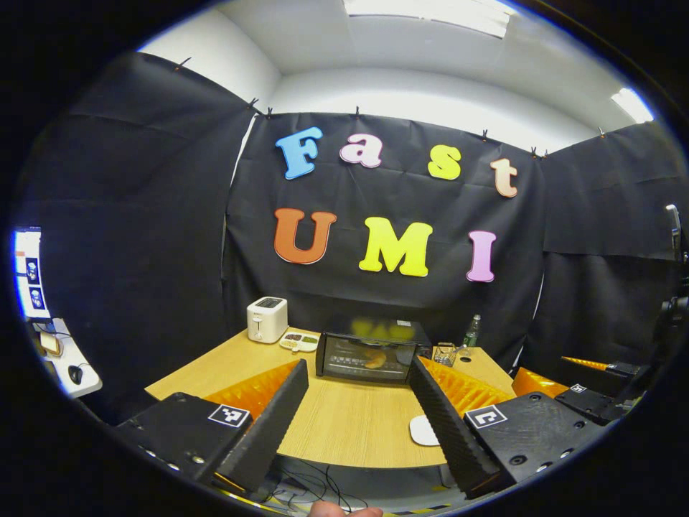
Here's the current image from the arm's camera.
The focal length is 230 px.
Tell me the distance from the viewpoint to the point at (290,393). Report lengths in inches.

4.1 in

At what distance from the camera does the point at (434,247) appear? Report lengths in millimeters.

1005 mm

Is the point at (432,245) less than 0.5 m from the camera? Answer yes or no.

no

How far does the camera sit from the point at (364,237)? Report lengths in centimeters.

104.1 cm

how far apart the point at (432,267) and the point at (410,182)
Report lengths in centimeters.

47.2 cm

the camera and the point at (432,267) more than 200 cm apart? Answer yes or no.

no

